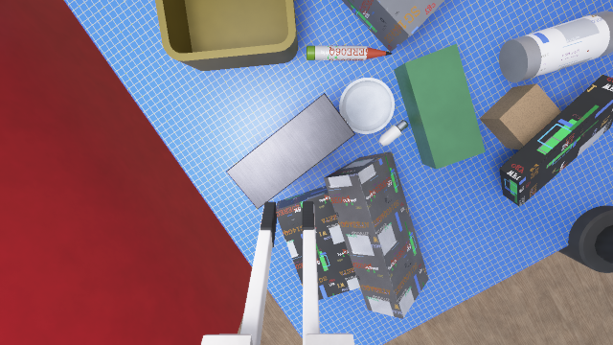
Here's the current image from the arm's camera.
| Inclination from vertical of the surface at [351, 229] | 47° |
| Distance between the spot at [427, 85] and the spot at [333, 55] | 4.5 in |
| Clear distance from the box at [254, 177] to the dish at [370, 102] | 0.3 in |
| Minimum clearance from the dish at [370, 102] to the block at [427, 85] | 0.5 in |
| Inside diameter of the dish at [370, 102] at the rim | 2.4 in |
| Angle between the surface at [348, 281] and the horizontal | 0° |
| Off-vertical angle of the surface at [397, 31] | 0° |
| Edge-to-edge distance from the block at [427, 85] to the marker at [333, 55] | 0.7 in |
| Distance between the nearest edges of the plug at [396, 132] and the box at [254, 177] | 2.0 in |
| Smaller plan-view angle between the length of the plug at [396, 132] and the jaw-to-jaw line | 41° |
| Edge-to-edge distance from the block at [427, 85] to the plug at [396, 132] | 0.2 in |
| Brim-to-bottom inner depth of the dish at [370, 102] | 0.4 in |
